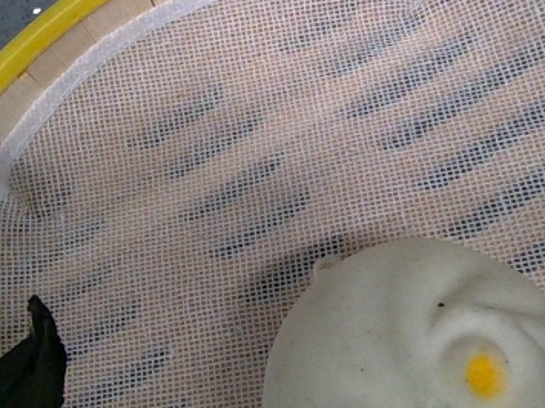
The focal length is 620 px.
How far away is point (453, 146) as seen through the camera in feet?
0.474

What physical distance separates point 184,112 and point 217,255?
4.0 cm

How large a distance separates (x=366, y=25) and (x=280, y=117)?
3.3 cm

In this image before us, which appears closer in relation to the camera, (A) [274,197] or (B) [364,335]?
(B) [364,335]

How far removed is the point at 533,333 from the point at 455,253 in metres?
0.017

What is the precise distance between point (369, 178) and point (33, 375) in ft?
0.293

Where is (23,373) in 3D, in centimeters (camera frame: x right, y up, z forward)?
(-3.4, -2.3, 8.2)

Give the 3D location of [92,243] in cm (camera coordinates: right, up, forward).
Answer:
(-4.5, -1.0, 15.3)

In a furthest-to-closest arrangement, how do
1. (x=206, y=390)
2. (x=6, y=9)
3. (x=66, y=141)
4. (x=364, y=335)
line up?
(x=6, y=9), (x=66, y=141), (x=206, y=390), (x=364, y=335)

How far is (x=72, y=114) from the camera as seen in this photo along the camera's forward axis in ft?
0.502

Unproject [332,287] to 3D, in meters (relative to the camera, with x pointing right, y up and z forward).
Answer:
(0.010, -0.014, 0.104)

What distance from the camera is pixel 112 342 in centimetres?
14.2

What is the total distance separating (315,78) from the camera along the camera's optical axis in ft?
0.518

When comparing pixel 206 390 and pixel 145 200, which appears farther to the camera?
pixel 145 200

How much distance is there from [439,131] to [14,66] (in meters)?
0.100

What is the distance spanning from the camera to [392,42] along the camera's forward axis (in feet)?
0.519

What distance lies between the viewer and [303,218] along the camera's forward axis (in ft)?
0.475

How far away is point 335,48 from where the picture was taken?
16.0 cm

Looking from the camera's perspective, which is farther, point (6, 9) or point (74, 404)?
point (6, 9)

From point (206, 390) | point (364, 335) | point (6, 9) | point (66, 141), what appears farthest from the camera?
point (6, 9)

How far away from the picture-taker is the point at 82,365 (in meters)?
0.141

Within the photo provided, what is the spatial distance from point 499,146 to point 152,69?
8.7 cm

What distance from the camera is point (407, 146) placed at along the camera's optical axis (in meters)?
0.146
